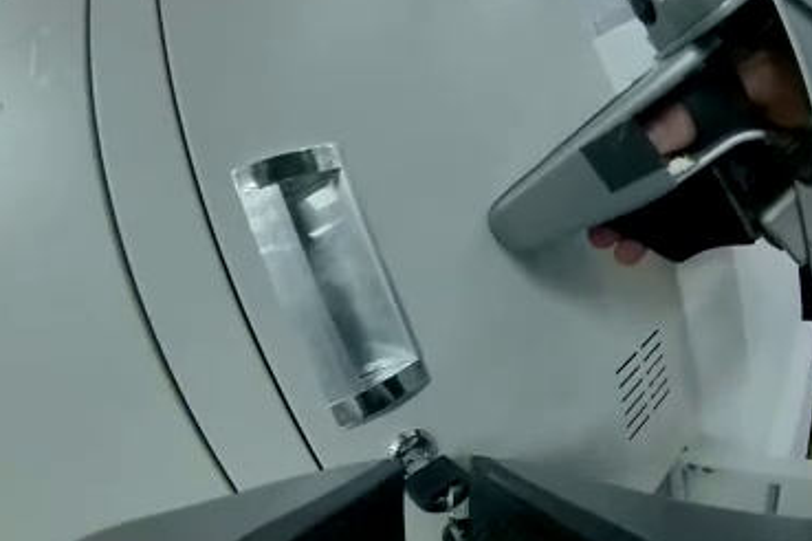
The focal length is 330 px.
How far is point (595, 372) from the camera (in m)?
0.194
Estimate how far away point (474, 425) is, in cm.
15.1
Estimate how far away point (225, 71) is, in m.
0.107
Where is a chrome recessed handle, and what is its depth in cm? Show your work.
Position in the image: (324, 282)
Edge pixels: (281, 303), (380, 263)
Apparent size = √((380 − 281)² + (303 − 263)²) = 107 px
Real size ≈ 4.2 cm
Distance from the camera = focal length × real size ÷ apparent size = 330 × 4.2 ÷ 107 = 13.0 cm
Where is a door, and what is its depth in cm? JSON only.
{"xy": [461, 69], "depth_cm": 16.0}
